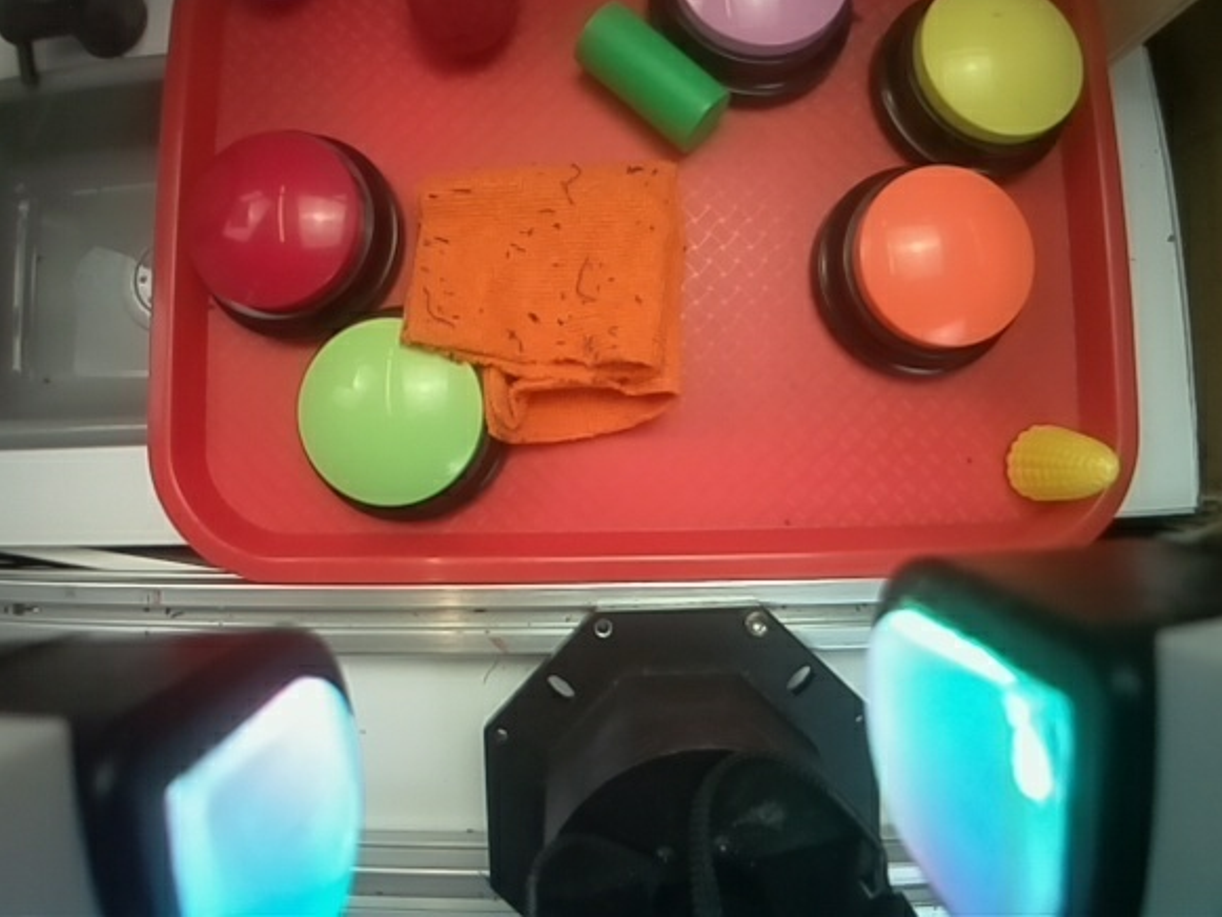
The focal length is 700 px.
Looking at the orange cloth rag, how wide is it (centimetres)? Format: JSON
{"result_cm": 10.4}
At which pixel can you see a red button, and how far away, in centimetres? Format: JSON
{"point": [280, 226], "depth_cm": 25.6}
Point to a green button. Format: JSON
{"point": [392, 413]}
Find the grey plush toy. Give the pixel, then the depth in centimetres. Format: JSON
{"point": null, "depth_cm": null}
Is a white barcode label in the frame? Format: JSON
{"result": false}
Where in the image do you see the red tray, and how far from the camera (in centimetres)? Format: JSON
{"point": [821, 476], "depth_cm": 29.1}
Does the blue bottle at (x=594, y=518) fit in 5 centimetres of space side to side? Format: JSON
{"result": null}
